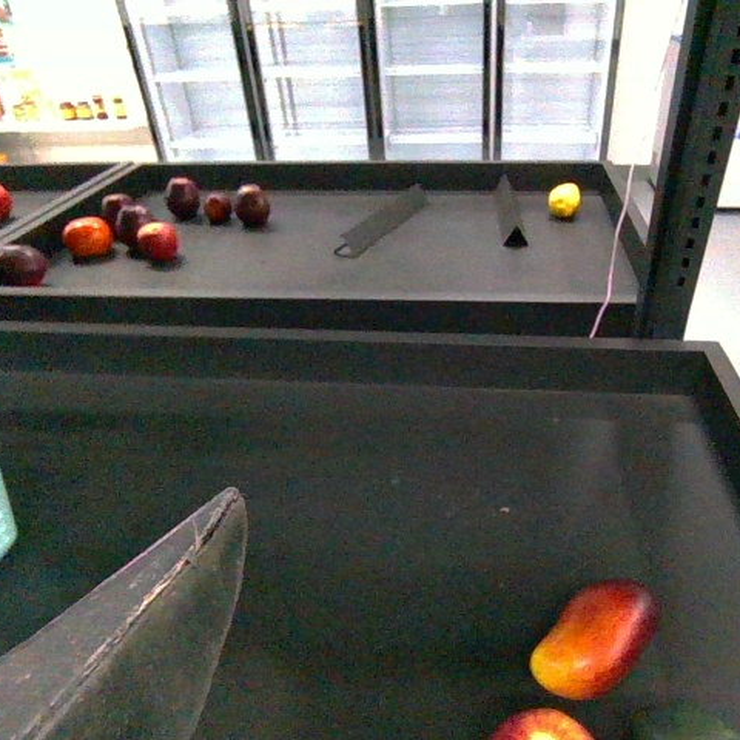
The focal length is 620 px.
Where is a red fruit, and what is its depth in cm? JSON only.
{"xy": [606, 625], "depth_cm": 46.9}
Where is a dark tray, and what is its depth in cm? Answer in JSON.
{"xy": [438, 486], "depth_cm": 67.0}
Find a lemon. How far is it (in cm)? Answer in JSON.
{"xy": [565, 196], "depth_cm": 130.9}
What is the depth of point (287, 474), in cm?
68.7
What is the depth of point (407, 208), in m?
1.359
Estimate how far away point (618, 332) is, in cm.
88.2
